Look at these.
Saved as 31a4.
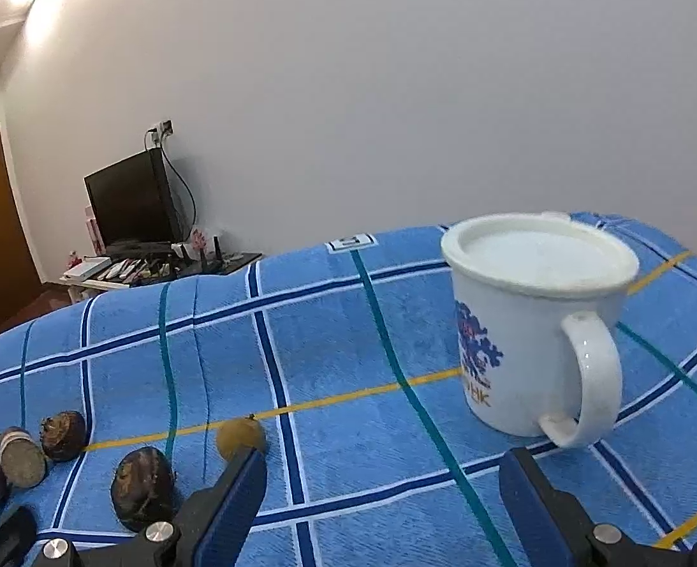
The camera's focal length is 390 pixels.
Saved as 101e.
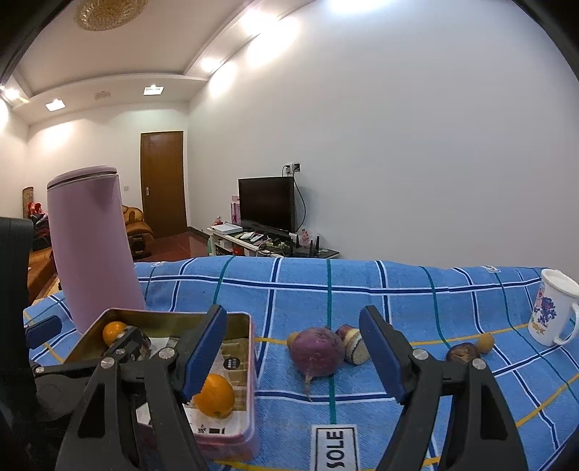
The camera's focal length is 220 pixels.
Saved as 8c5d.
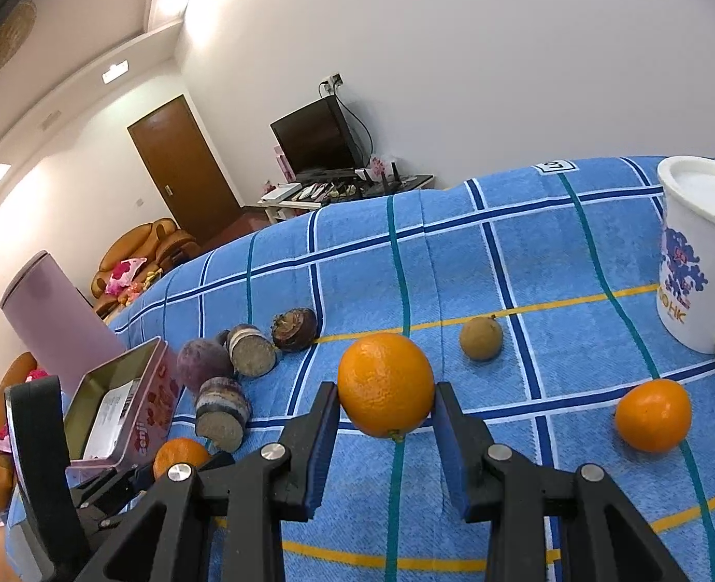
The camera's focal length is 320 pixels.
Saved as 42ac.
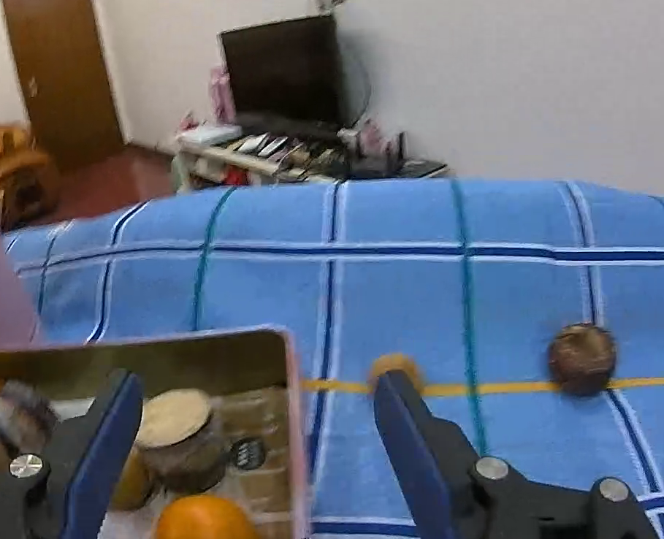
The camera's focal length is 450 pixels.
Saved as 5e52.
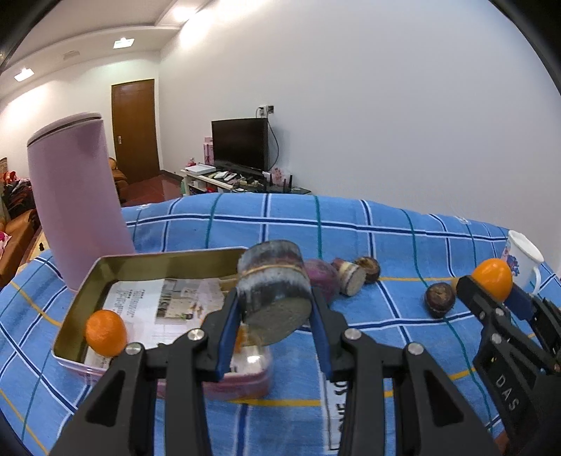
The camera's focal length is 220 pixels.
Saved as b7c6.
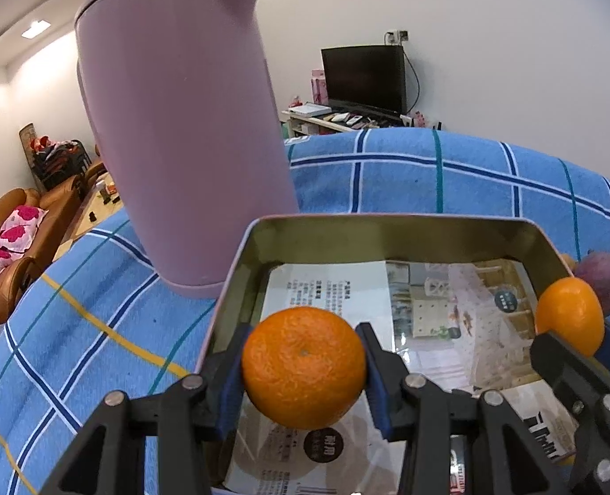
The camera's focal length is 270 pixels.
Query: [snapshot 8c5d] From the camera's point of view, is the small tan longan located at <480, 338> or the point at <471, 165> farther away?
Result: point at <471, 165>
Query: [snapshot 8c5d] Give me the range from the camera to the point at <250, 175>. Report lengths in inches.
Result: 132.9
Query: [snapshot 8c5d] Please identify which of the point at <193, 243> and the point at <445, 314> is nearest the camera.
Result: point at <445, 314>
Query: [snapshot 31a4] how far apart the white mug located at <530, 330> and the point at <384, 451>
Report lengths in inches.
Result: 3.9
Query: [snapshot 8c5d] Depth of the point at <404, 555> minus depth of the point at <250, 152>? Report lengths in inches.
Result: -113.7
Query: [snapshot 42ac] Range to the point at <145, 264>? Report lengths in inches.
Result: 11.1
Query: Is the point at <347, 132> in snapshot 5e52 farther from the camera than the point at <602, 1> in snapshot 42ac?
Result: yes
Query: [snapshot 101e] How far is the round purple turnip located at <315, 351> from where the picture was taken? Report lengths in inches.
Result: 7.3
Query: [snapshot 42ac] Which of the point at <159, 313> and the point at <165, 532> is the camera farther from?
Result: point at <159, 313>
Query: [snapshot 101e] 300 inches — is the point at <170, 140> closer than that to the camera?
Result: yes
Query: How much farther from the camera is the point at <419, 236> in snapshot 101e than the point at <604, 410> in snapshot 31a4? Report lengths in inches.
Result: 41.1
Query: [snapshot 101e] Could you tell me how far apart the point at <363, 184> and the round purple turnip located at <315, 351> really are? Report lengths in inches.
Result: 54.2
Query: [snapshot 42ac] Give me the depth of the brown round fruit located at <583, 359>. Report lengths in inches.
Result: 7.8
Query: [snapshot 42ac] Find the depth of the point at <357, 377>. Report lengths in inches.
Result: 9.1
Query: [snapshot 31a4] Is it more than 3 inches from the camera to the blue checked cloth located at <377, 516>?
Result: yes
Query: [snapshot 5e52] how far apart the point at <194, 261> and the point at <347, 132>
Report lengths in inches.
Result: 53.3
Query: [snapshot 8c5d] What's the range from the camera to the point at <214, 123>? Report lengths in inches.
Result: 130.1
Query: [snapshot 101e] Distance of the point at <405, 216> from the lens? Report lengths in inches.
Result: 47.7
